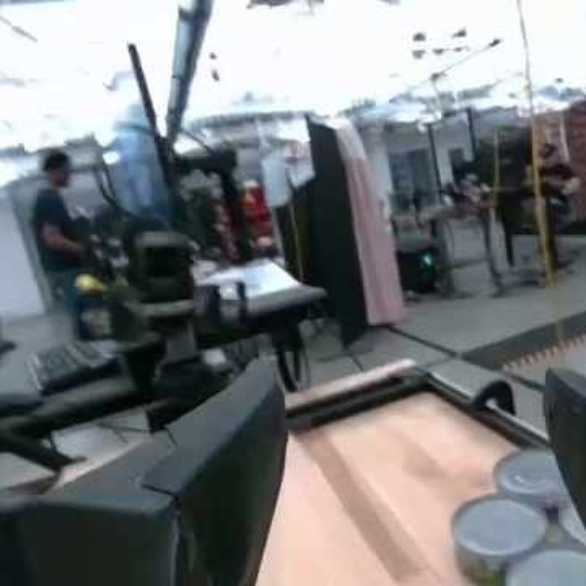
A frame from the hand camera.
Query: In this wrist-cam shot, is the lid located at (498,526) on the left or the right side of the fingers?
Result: Confirmed: right.
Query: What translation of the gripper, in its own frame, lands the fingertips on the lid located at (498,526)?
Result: It's 4.1 inches to the right, 11.8 inches down and 10.7 inches forward in the gripper's frame.
